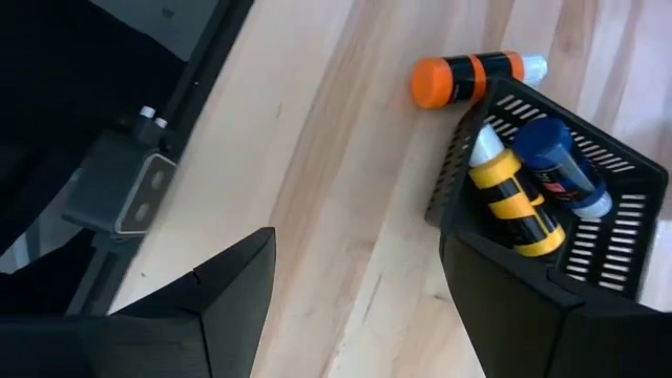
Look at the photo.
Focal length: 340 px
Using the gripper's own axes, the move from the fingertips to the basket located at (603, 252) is 0.192 metres right, 0.079 metres down and 0.126 metres forward.
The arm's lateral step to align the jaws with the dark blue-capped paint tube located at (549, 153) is 0.130 metres right.
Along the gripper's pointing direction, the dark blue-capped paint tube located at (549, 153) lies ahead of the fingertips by 0.120 metres.
